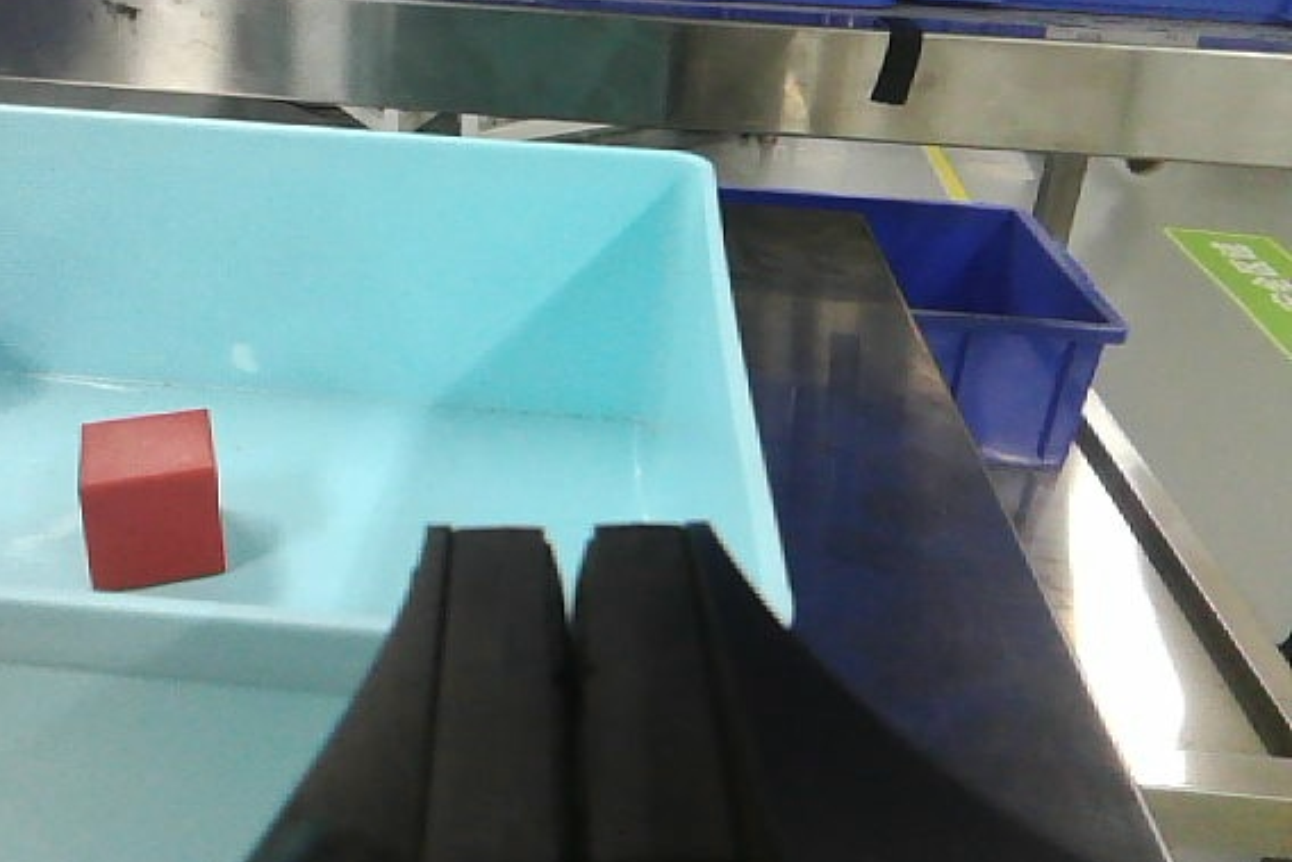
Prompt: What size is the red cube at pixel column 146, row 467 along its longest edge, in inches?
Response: It comes to about 1.8 in.

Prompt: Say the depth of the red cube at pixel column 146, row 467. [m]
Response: Approximately 0.293 m.

